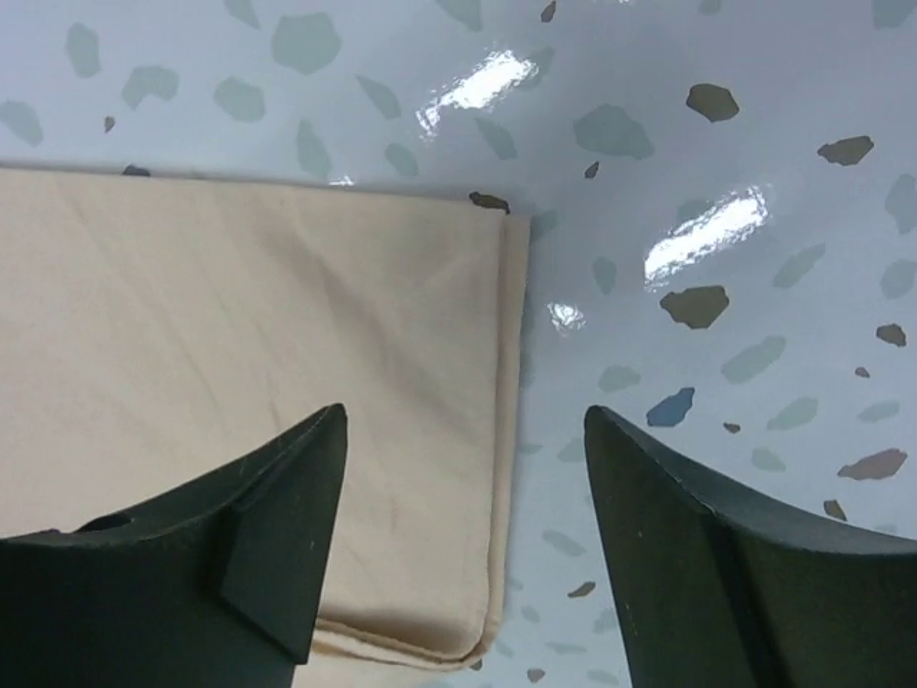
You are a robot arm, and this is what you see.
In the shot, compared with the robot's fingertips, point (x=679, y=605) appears lower.
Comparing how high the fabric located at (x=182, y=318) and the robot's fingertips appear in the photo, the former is higher.
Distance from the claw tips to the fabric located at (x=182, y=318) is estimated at 12 centimetres.
